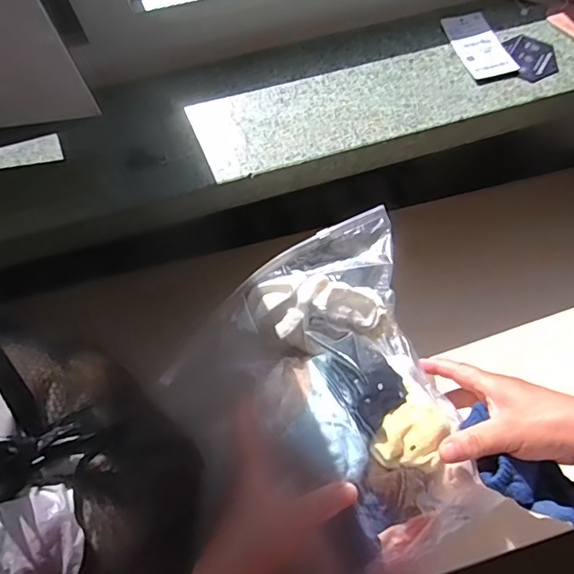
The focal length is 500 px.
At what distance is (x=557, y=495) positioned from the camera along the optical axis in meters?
0.38

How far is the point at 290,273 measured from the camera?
0.49m

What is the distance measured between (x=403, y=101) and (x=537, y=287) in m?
0.37

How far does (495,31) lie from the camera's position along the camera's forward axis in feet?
1.78

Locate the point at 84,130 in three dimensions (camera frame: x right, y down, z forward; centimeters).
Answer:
(-19.6, -15.3, 50.1)

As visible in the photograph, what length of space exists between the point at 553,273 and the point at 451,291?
0.16m

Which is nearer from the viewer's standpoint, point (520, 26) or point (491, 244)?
point (520, 26)

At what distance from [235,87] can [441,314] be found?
19.03 inches

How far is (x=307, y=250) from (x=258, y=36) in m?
0.30

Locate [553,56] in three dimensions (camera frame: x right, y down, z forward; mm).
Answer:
(294, -254, 512)

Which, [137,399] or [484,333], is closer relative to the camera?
[137,399]

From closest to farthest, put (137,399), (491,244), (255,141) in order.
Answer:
(137,399) < (255,141) < (491,244)

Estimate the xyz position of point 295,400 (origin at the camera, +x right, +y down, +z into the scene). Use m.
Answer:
(0.008, 0.096, 0.427)

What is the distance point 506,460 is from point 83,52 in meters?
0.52

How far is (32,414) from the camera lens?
13.29 inches

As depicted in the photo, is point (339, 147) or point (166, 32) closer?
point (339, 147)

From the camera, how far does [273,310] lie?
0.48m

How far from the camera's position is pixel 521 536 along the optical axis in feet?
1.53

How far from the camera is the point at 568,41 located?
1.714ft

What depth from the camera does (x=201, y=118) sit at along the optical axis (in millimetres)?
511

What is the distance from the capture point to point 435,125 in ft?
1.58

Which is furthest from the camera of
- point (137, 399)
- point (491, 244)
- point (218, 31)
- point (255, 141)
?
point (491, 244)

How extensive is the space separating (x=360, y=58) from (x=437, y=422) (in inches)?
15.34
